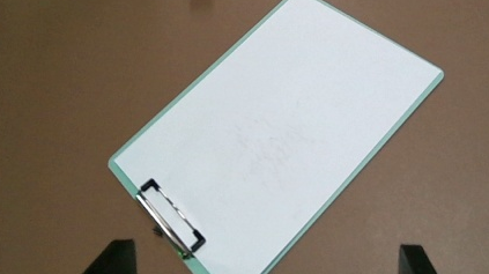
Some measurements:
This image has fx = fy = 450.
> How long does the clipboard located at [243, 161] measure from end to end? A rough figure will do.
about 31 cm
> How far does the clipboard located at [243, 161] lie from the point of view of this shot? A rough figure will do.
about 45 cm
